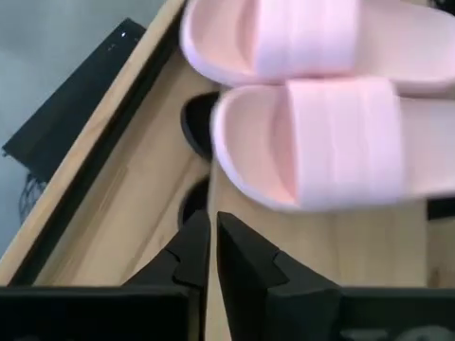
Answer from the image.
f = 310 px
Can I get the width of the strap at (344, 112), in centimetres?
about 8.0 centimetres
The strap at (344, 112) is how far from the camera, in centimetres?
about 22.2 centimetres
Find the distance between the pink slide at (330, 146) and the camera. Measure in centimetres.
about 22.0 centimetres
